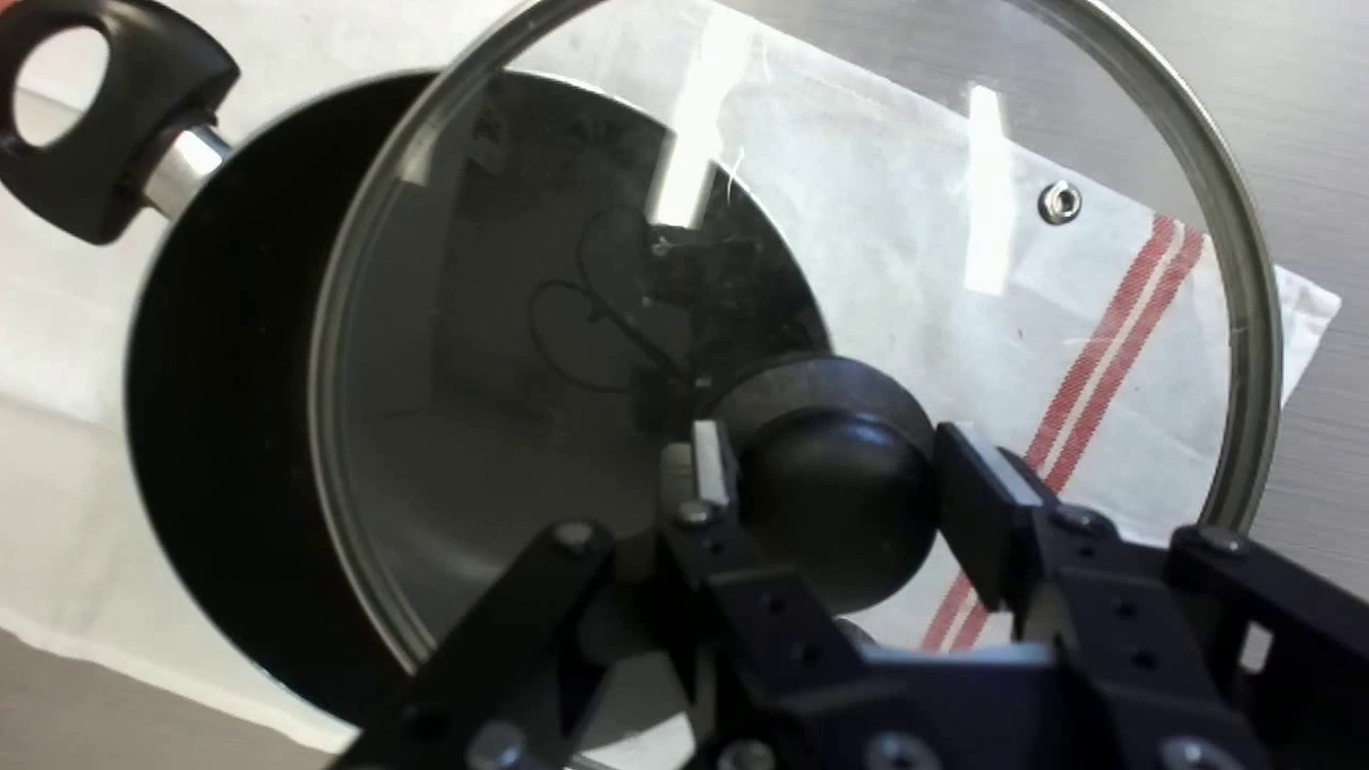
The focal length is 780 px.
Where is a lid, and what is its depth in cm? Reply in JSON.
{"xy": [805, 236], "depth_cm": 34.8}
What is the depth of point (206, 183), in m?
0.244
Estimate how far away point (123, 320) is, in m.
0.368
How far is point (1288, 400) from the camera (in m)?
0.355
